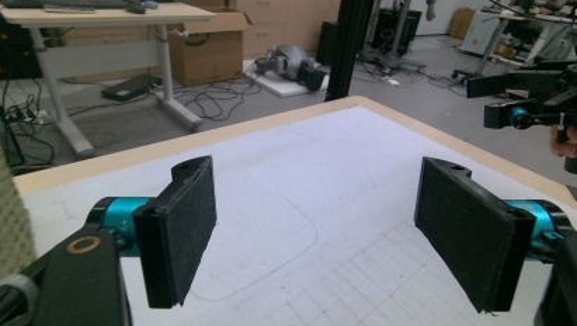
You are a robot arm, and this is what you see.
How far does the point at x=423, y=31 lie from the point of view of this shot? I need it in m. No need to be exact.
Answer: 4.5 m.
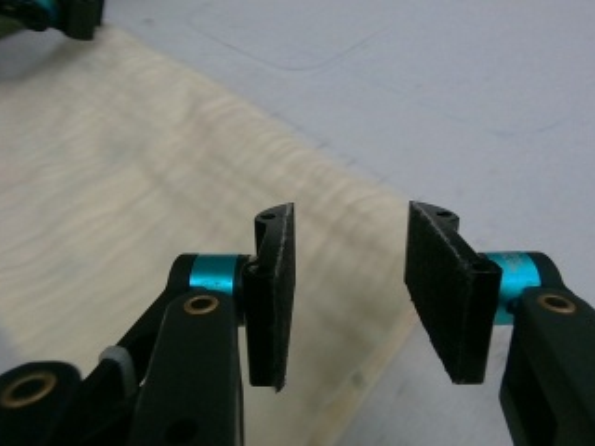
How far does the point at x=434, y=136 lie from the point of view of this shot? I need it in m. No need to be exact.
Answer: 0.2 m.
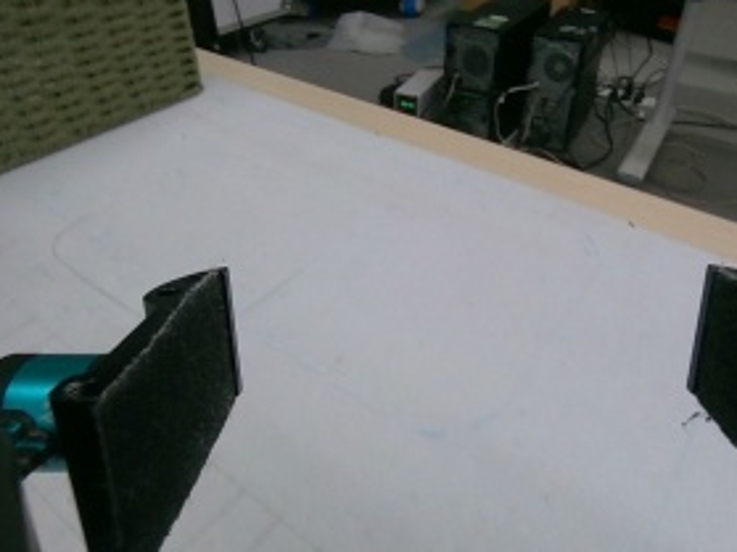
How far does the point at x=534, y=54 lie from the point of view of this shot? I need it in m. No need to be exact.
Answer: 1.6 m.
